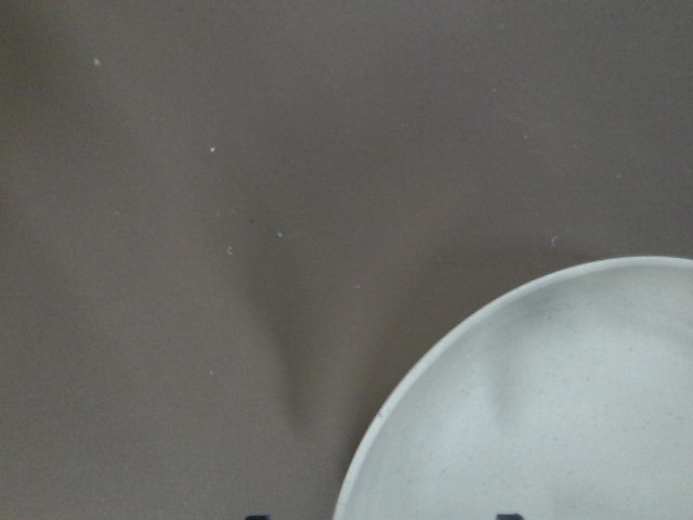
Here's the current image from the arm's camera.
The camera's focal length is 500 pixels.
Guess how far the spot at <534, 413> is from the lens.
Roughly 18 centimetres.
Find the depth of the spot at <160, 101>.
Roughly 17 centimetres.
What's the depth of the spot at <78, 427> in this frame?
Roughly 17 centimetres.
I need to know if the spot at <389, 495> is closer than 30 centimetres to the camera. Return a boolean.
True
the depth at the spot at <435, 155>?
Roughly 18 centimetres.
